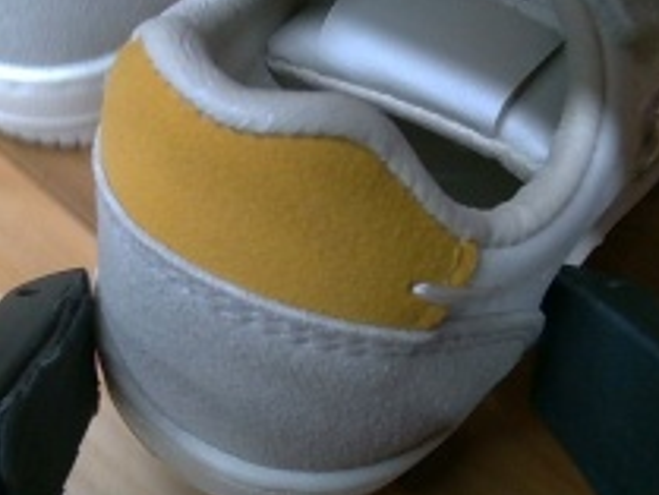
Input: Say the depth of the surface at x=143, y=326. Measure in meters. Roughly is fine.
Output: roughly 0.08 m
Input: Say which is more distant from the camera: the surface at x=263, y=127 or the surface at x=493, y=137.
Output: the surface at x=493, y=137
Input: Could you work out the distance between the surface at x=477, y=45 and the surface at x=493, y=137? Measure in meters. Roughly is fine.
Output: roughly 0.01 m
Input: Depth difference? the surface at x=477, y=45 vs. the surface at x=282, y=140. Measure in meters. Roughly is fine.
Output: roughly 0.02 m
